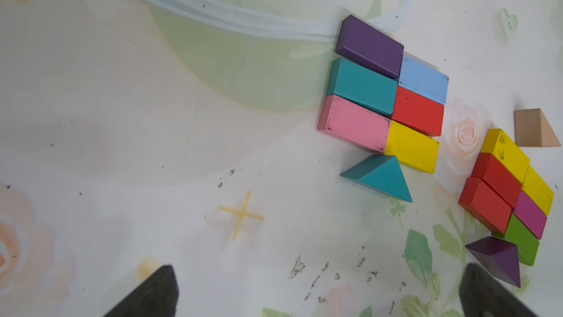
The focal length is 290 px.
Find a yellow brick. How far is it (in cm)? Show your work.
Pixel: (410, 145)
Edges: (405, 164), (418, 132)
Size in the image = √((418 − 405)² + (164 − 132)²) = 35 px
Actual size ≈ 3.0 cm
Depth = focal length × actual size / size in the image = 290 × 3.0 / 35 = 24.9 cm
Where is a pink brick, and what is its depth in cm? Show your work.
Pixel: (350, 122)
Edges: (321, 110), (387, 137)
Size in the image = √((387 − 321)² + (137 − 110)²) = 71 px
Actual size ≈ 6.3 cm
Depth = focal length × actual size / size in the image = 290 × 6.3 / 71 = 25.7 cm
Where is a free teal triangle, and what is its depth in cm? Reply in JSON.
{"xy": [378, 173], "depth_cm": 22.8}
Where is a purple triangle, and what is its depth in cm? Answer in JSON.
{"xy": [496, 253], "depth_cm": 28.2}
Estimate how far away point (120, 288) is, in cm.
17.5
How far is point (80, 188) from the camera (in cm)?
17.0
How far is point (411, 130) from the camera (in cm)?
26.3
